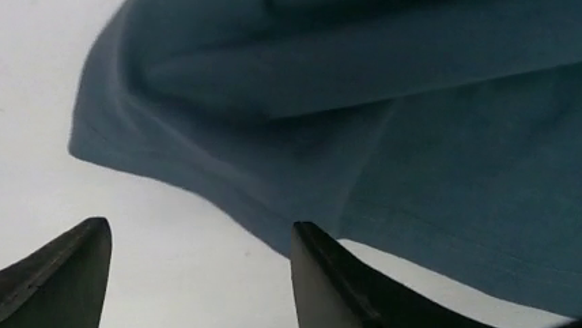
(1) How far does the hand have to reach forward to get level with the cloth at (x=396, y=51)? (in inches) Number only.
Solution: 2.1
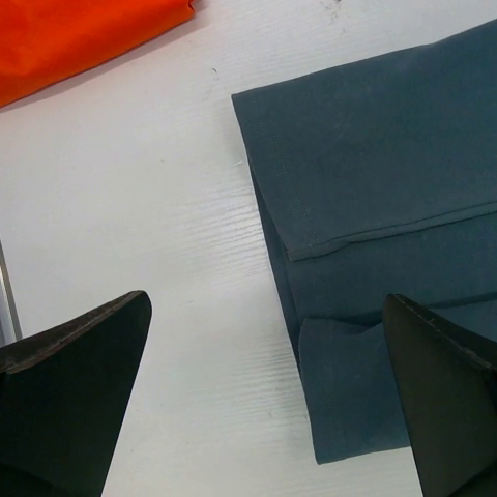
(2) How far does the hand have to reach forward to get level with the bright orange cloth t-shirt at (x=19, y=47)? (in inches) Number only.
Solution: 7.8
